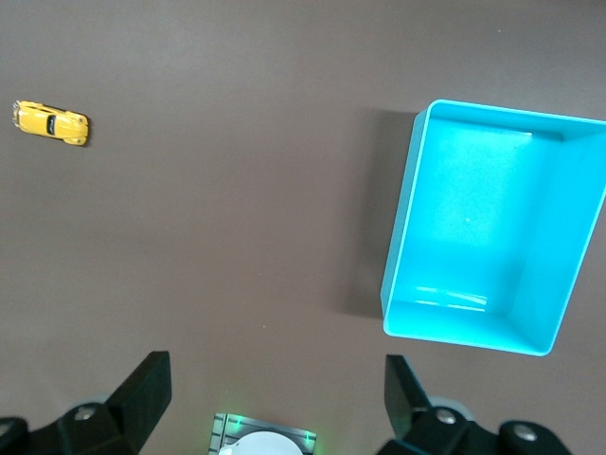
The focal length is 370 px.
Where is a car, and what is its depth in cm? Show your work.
Pixel: (39, 118)
Edges: (46, 136), (53, 107)
Apparent size = √((53 − 46)² + (136 − 107)²) = 30 px
Real size ≈ 4.4 cm
Depth = focal length × real size / apparent size = 370 × 4.4 / 30 = 54.3 cm
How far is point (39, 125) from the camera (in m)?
0.532
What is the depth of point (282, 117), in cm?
54.4
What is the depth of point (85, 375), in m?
0.680
